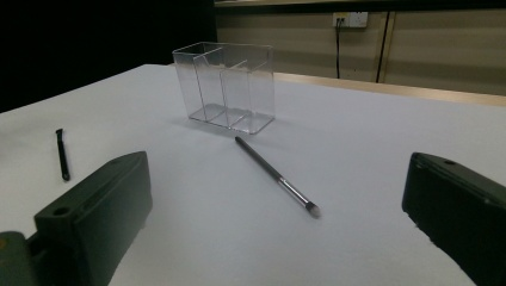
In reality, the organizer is one hundred thirty-two millimetres wide.
